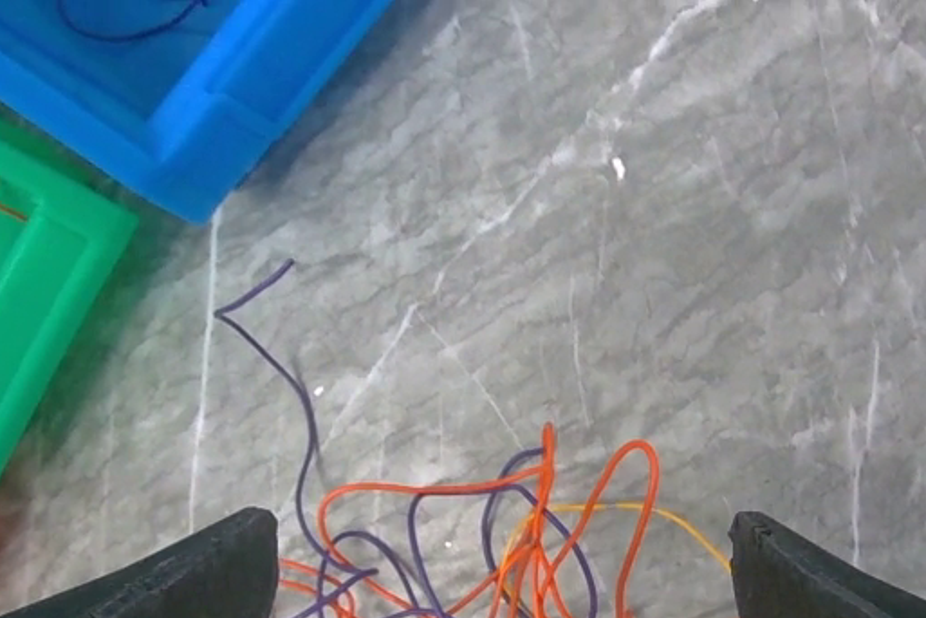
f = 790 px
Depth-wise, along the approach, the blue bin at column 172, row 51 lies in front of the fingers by 23 cm.
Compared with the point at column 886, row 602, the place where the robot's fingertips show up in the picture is higher.
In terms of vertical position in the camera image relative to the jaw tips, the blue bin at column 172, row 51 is further up.
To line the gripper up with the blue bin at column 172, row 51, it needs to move 14 cm to the left.
